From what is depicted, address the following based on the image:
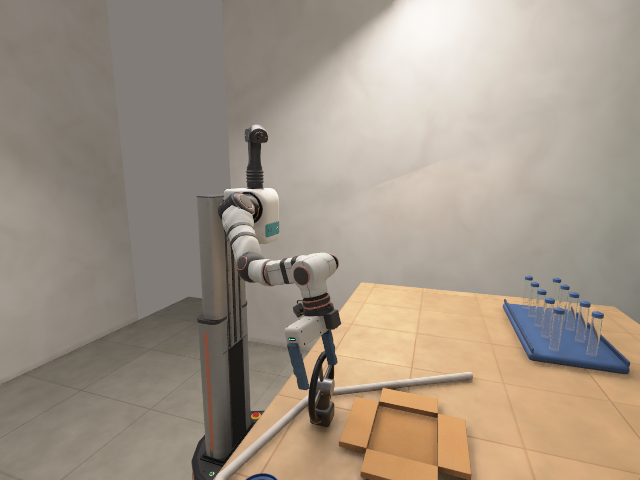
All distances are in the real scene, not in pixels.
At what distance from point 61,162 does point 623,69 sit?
3.835 meters

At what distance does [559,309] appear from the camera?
3.459 ft

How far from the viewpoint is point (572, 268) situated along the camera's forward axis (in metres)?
2.130

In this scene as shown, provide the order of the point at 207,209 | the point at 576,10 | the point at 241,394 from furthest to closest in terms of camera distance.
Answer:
the point at 576,10
the point at 241,394
the point at 207,209

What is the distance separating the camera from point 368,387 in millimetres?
917

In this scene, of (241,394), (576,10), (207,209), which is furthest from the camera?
(576,10)

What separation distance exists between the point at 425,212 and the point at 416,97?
2.516 ft

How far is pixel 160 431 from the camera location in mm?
1943

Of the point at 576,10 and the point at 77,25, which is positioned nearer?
the point at 576,10

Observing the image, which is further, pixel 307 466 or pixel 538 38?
pixel 538 38

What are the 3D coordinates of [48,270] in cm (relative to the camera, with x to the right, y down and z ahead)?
(-211.2, 23.7, 264.8)

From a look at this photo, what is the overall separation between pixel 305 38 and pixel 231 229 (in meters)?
1.981

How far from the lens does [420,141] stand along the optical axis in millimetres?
2294

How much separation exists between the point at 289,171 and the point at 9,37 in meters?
2.096

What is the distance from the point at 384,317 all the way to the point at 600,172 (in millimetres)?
1667

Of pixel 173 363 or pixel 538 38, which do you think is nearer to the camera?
pixel 538 38

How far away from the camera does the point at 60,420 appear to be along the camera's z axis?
6.672ft

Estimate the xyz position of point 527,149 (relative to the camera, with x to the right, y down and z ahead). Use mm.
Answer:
(1282, -559, 2103)

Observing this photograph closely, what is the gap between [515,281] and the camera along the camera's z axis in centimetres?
224.7

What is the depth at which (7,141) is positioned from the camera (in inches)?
92.56

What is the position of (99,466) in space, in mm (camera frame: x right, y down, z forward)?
(-1106, 1136, 1706)

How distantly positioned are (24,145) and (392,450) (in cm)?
307.5

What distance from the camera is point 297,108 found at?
2532 millimetres
